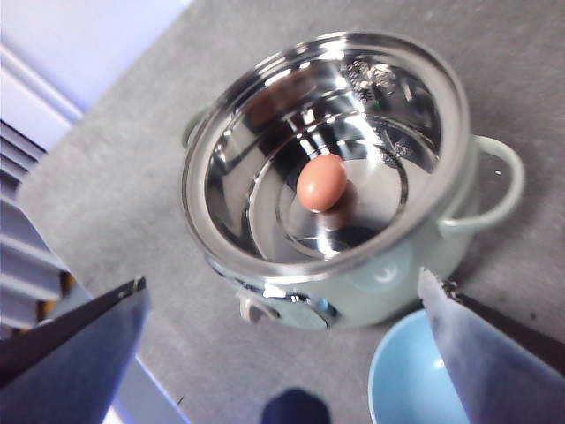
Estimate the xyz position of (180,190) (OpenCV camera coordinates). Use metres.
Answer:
(-0.094, -0.018, 0.342)

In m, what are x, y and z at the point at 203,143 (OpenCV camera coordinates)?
(-0.080, -0.063, 0.372)

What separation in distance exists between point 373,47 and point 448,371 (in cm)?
27.9

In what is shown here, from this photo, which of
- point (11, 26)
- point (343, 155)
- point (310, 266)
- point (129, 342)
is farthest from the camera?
point (11, 26)

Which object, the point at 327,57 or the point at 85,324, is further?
the point at 327,57

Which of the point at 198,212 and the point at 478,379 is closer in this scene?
the point at 478,379

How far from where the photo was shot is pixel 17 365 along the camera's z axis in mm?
76

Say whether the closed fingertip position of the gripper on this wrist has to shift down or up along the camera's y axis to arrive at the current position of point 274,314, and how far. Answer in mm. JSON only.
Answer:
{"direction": "down", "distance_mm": 55}

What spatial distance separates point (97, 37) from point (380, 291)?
4.156 ft

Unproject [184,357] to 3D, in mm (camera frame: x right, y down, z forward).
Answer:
(-110, 154, 418)

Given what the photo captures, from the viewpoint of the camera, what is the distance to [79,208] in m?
0.61

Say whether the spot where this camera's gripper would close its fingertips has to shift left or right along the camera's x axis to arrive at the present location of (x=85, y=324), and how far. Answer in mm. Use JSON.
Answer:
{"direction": "left", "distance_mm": 48}

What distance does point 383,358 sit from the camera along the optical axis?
293mm

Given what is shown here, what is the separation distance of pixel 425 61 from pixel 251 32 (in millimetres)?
439

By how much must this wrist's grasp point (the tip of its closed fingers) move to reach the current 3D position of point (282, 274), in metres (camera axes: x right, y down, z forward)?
(-0.005, 0.017, 0.135)

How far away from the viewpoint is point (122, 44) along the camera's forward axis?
4.106ft

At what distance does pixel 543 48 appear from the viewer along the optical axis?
16.76 inches

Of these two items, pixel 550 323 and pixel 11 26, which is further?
pixel 11 26

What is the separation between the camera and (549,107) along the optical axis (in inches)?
15.44

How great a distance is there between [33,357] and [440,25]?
0.55 metres

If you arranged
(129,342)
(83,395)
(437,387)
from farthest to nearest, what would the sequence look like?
1. (437,387)
2. (129,342)
3. (83,395)

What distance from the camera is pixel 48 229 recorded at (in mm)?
613

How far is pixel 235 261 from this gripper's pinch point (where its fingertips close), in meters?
0.16

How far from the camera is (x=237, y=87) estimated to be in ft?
1.26

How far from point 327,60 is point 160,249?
0.31 metres

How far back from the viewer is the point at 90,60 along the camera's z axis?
4.057 feet

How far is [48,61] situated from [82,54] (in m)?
0.10
